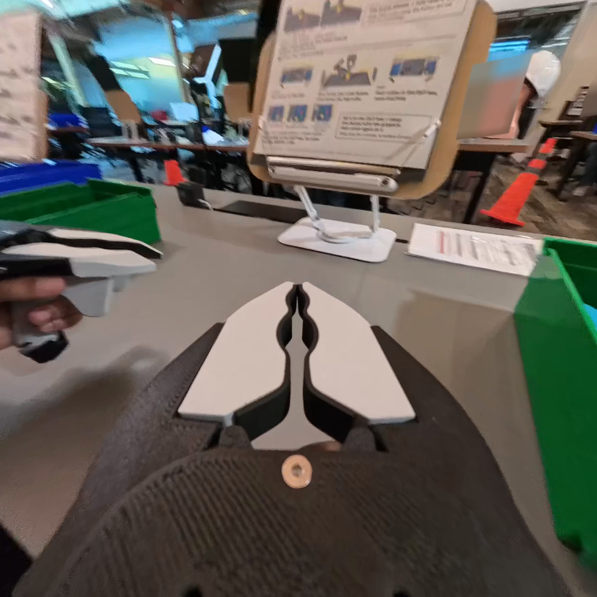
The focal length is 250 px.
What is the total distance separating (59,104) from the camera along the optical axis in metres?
4.097

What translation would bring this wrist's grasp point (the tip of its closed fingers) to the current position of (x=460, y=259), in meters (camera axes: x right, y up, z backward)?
(0.301, 0.065, -0.318)

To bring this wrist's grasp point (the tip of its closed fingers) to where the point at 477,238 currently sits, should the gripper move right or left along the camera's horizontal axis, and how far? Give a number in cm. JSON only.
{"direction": "right", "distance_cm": 38.6}

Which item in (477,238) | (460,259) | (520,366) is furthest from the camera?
(477,238)

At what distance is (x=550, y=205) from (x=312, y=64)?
158.53 inches

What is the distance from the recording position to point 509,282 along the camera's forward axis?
1.333 ft

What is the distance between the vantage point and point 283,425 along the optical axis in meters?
0.222

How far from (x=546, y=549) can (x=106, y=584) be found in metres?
0.252

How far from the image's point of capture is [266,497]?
47mm

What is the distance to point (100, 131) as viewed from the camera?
451.0 cm

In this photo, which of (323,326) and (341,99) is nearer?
(323,326)

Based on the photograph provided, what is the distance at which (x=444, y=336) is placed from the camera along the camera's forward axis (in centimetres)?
30.9

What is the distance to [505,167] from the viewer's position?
4.620m

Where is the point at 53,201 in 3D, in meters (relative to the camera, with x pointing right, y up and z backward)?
(-0.497, 0.197, -0.507)

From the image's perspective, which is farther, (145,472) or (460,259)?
(460,259)

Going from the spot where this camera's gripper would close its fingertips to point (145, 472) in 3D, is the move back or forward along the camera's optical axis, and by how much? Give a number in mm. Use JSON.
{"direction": "back", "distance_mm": 93}

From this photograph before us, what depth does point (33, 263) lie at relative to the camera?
0.573ft

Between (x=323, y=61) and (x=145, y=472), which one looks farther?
(x=323, y=61)

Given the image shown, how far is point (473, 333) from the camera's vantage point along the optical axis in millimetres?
313

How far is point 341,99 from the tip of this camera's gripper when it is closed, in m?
0.373

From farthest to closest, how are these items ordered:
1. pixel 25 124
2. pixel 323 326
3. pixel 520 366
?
pixel 25 124
pixel 520 366
pixel 323 326

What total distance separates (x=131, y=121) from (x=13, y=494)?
3.039 metres

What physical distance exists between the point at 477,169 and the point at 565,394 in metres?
1.725

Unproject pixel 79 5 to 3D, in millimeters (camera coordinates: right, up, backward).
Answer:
(-4354, 5823, -4972)

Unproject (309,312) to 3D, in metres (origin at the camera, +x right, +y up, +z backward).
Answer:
(0.005, -0.006, -0.104)

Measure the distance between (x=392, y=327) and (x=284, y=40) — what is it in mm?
483

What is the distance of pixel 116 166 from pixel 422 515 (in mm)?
6674
